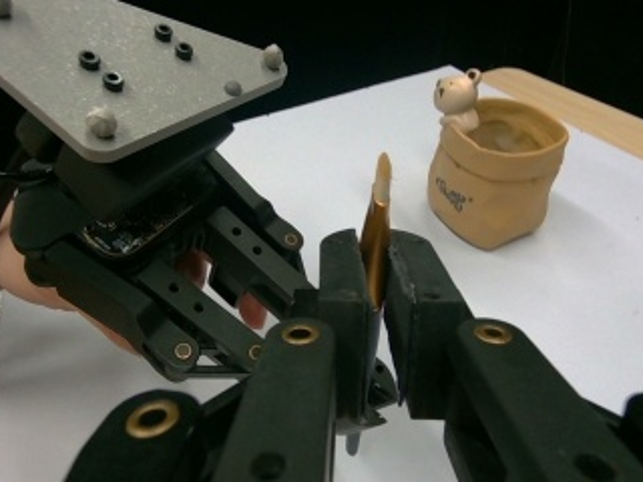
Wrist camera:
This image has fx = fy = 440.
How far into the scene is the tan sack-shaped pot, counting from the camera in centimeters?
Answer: The distance between the lens and the tan sack-shaped pot is 25.5 centimetres.
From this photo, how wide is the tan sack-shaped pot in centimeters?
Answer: The tan sack-shaped pot is roughly 7.6 centimetres across.
